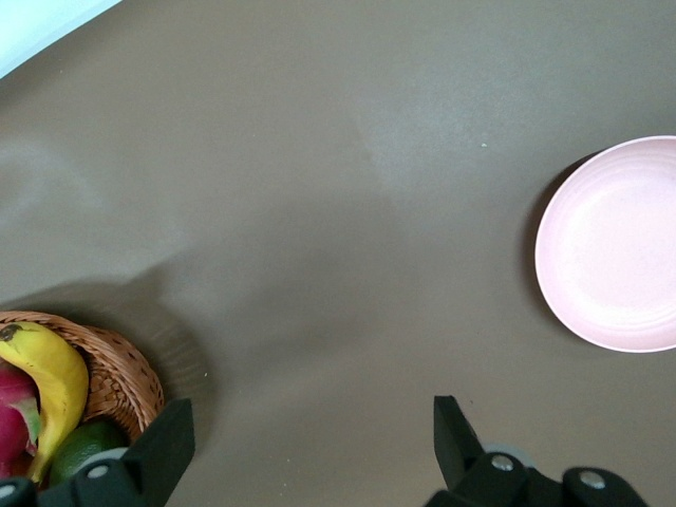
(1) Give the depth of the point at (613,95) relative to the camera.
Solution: 36.8 cm.
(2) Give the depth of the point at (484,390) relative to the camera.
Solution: 42.7 cm.
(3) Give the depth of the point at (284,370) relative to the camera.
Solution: 44.1 cm.
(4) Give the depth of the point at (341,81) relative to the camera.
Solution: 38.5 cm.
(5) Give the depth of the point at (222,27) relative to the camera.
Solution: 38.4 cm.
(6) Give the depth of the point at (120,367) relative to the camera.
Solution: 38.2 cm.
